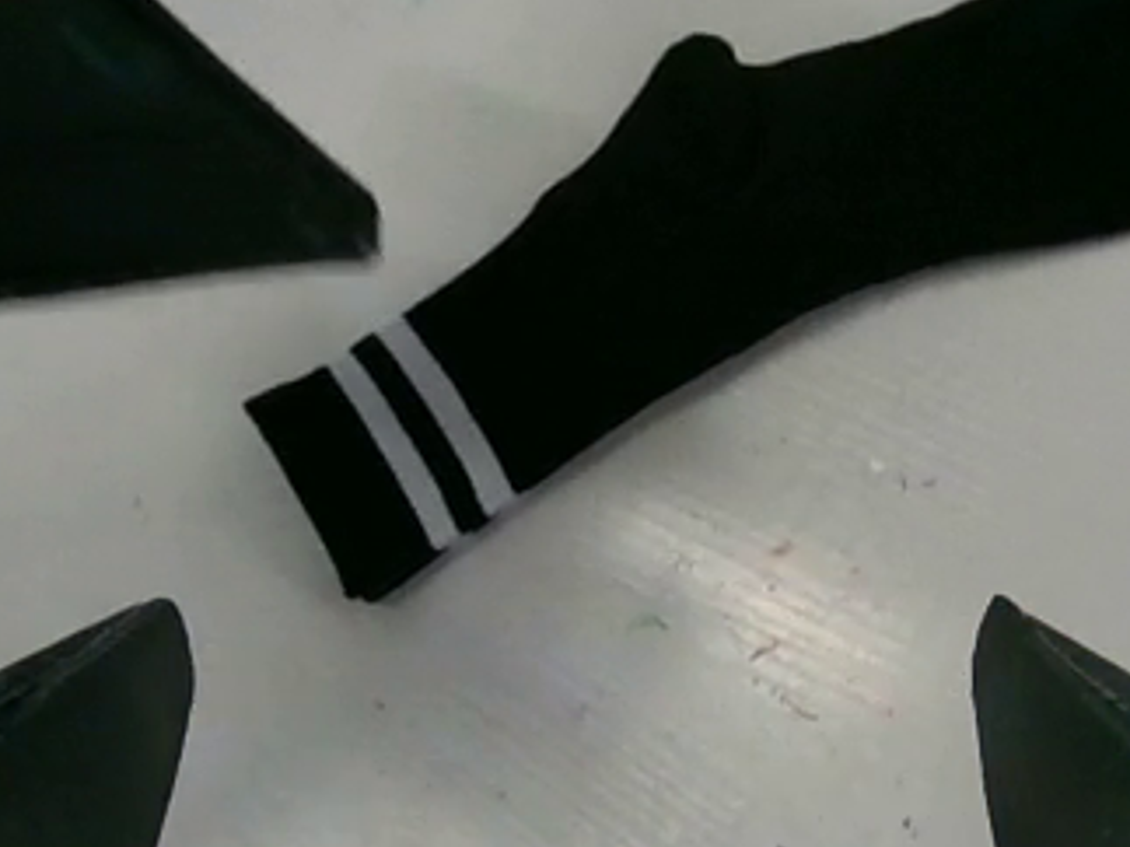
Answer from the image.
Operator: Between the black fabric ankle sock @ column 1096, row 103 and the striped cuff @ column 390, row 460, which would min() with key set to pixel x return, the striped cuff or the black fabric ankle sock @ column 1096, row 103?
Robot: the striped cuff
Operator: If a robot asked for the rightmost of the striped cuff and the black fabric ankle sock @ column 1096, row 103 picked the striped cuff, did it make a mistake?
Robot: yes
